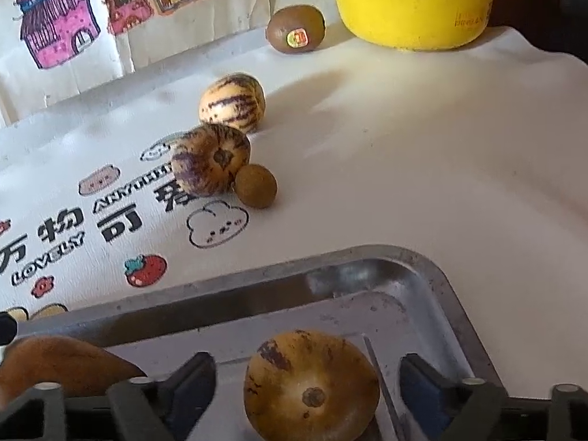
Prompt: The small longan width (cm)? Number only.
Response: 2.8

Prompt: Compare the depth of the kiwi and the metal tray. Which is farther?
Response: kiwi

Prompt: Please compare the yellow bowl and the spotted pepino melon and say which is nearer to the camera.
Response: spotted pepino melon

